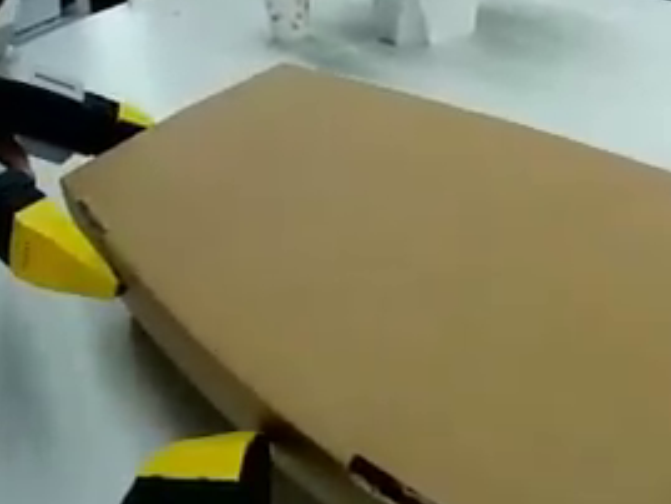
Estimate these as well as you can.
nearer the camera? the spot at (482, 378) or the spot at (515, 200) the spot at (482, 378)
Hey, which is nearer the camera, the spot at (305, 270) or the spot at (552, 310)? the spot at (552, 310)
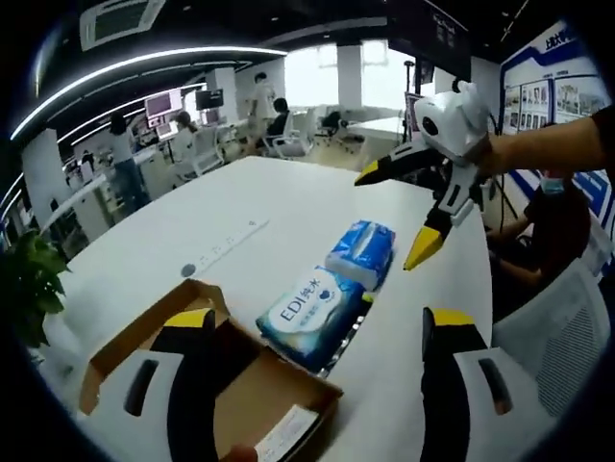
nearer the camera? the spot at (272, 128) or the spot at (339, 146) the spot at (272, 128)
Hey, which is nearer the camera, the spot at (344, 78) or the spot at (266, 207)? the spot at (266, 207)
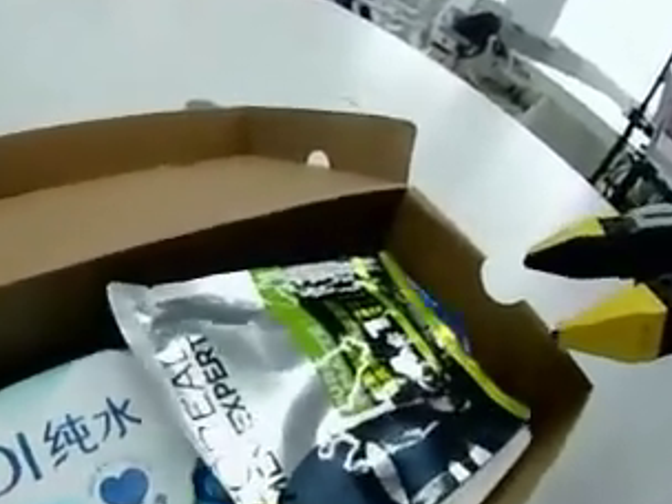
nearer the camera? the spot at (23, 122) or the spot at (120, 120) the spot at (120, 120)
Hey, which is nearer the camera, the spot at (573, 45) or the spot at (189, 226)? the spot at (189, 226)
